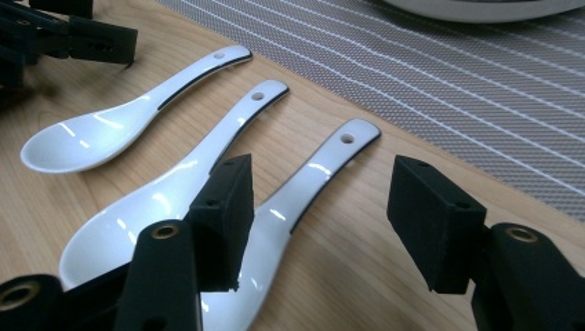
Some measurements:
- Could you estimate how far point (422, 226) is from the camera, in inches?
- 3.1 inches
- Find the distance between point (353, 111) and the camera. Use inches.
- 6.2 inches
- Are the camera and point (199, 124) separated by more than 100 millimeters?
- yes
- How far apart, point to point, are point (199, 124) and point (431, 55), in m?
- 0.137 meters
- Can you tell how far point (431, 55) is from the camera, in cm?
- 16.8 centimeters
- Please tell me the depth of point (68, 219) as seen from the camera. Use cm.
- 15.4 centimeters
